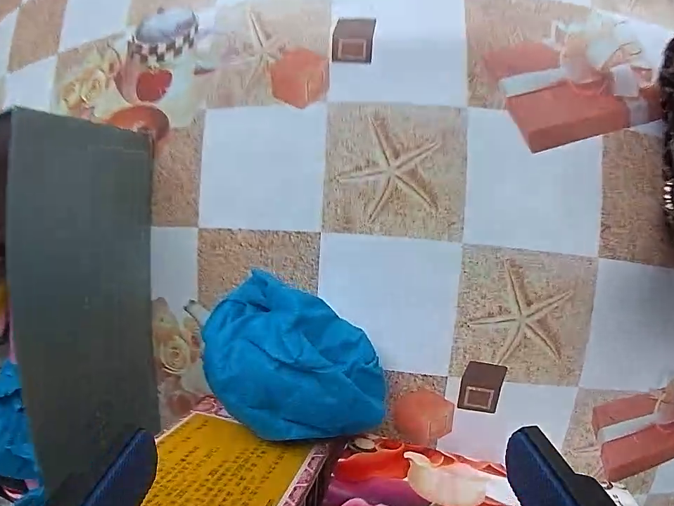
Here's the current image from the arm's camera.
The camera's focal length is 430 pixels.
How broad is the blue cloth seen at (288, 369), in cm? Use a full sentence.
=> In reality, the blue cloth seen at (288, 369) is 5.9cm wide.
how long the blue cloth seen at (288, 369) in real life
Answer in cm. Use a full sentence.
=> The longest measurement of the blue cloth seen at (288, 369) is around 8.4cm.
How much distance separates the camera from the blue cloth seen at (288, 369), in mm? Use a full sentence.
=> The blue cloth seen at (288, 369) has a depth from the camera of 165mm.
